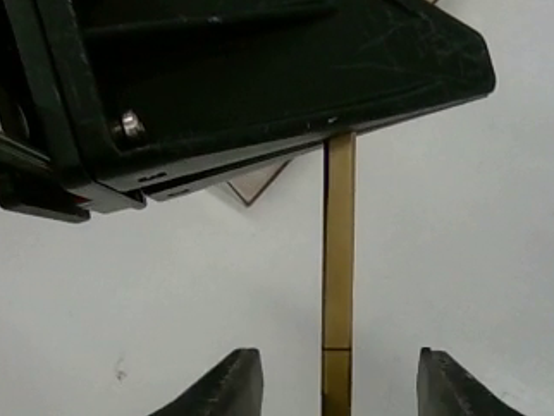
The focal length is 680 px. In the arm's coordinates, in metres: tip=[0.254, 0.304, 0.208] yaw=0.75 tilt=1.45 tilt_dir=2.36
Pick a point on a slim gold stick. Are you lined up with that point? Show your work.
Slim gold stick: at (339, 155)
Going straight down, the gripper lands at: (336, 363)
Offset right in the picture ≈ 0.013 m
Offset up in the picture ≈ 0.030 m
Picture right, in the arm's axes = (cos(yaw), sin(yaw)) = (cos(0.75), sin(0.75)) = (0.732, 0.682)
Picture up, in the arm's axes = (-sin(yaw), cos(yaw)) = (-0.682, 0.732)
Move = offset right × picture right + offset up × picture up = 0.013 × (0.732, 0.682) + 0.030 × (-0.682, 0.732) = (-0.011, 0.031) m
Target = tip + move = (0.254, 0.304) + (-0.011, 0.031) = (0.243, 0.335) m
Length of the move = √((-0.011)² + 0.031²) = 0.033 m
Lined up (within 0.02 m)? 0.033 ≥ 0.02, so no
